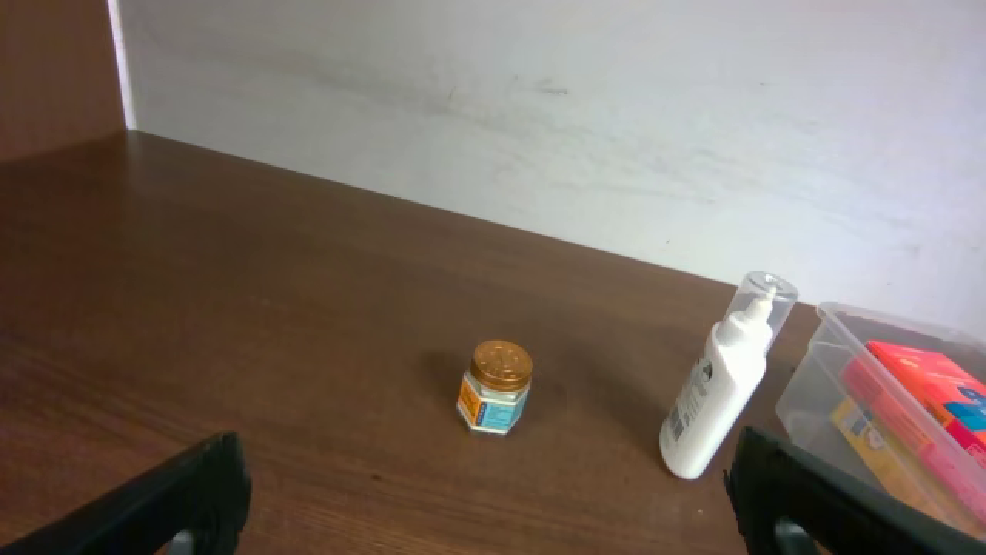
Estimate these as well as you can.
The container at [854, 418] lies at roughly 330 mm from the camera.
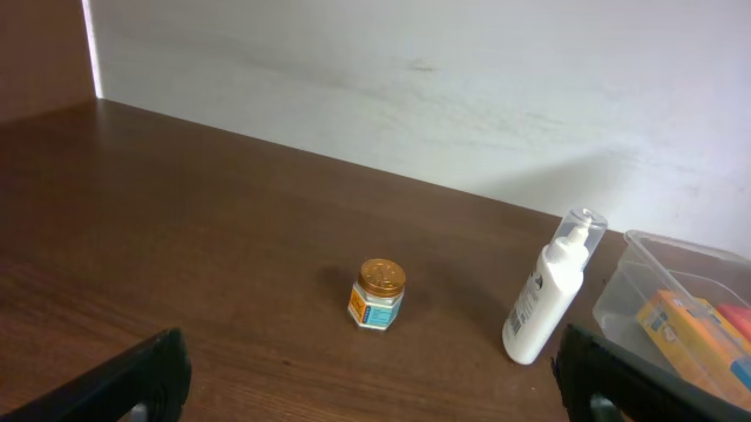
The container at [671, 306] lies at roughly 310 mm from the camera.
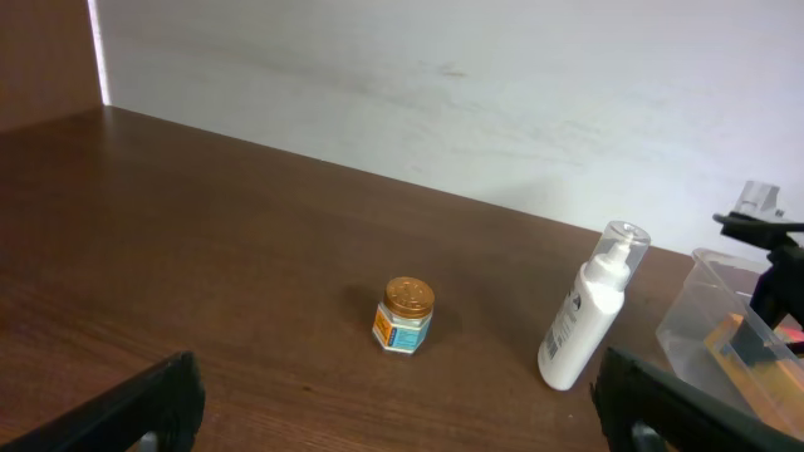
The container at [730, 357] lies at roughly 303 mm from the camera.
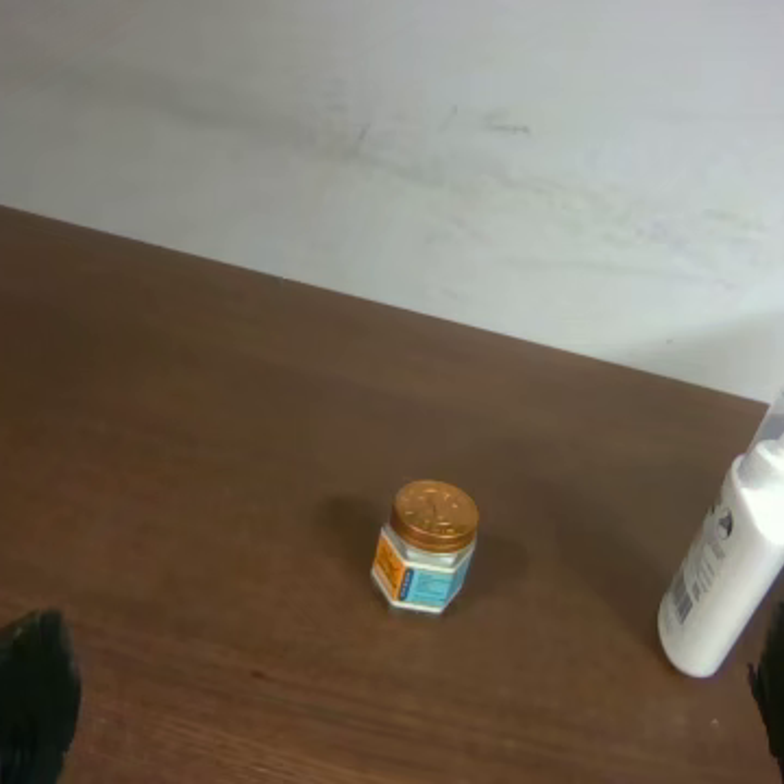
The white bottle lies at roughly 290 mm from the camera.
